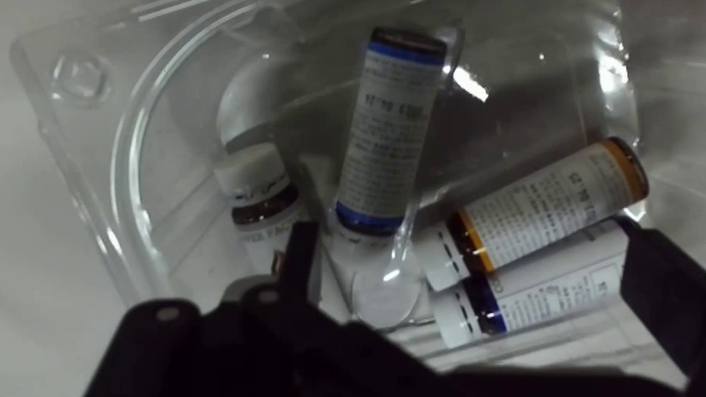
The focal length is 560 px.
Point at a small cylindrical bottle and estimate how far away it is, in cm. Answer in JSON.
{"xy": [570, 195], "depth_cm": 18.1}
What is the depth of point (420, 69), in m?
0.167
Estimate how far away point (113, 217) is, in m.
0.199
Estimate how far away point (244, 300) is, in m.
0.114
